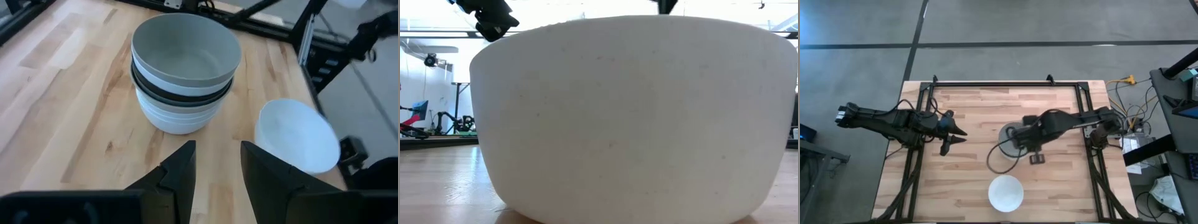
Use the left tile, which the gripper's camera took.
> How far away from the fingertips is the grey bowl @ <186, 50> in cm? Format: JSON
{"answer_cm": 28.1}
